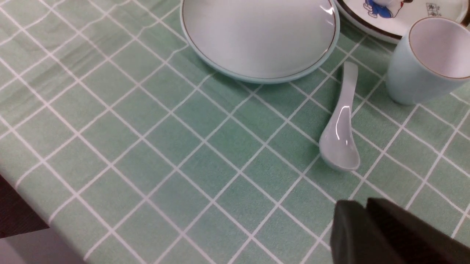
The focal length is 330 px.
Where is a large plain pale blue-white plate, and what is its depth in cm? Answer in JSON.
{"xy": [265, 40], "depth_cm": 38.3}
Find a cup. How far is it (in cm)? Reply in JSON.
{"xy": [428, 72], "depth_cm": 30.2}
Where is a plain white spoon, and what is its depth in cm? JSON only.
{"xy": [338, 150], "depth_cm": 33.7}
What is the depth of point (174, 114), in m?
0.35
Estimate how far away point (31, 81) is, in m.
0.35
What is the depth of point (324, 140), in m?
0.34
